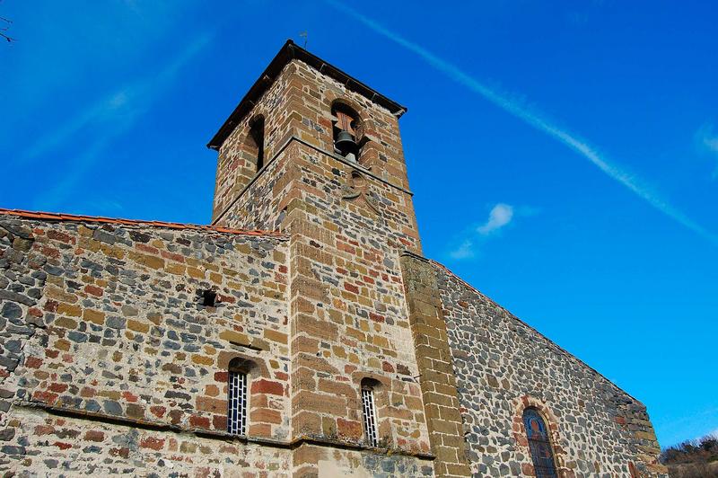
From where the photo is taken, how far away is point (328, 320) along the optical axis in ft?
28.8

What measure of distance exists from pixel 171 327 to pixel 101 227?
5.32ft

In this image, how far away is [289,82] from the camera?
39.1 ft

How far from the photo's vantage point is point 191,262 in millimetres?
8141

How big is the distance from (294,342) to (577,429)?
701 cm

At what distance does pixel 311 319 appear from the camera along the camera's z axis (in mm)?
8586

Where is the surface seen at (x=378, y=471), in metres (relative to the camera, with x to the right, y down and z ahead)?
(0.27, 3.25, 7.94)

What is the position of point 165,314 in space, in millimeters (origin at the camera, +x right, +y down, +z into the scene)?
(-2562, 993, 7508)

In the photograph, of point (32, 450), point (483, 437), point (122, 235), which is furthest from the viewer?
point (483, 437)

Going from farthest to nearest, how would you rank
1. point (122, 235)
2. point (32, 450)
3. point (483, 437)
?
point (483, 437), point (122, 235), point (32, 450)

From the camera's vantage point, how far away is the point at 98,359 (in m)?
6.67

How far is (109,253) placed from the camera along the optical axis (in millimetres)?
7430

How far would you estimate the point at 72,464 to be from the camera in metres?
6.02

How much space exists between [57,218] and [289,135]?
4.80m

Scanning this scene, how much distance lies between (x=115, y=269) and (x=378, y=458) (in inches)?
175

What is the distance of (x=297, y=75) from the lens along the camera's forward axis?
1198 cm

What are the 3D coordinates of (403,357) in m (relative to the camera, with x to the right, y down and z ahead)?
(0.75, 1.98, 9.52)

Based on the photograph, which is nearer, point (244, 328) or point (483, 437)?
point (244, 328)

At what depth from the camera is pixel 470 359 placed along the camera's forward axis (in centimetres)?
1083

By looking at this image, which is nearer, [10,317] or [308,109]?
[10,317]

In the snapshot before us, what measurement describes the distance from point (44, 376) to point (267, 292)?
3.27m

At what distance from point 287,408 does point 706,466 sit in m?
47.9

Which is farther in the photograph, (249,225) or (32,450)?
(249,225)
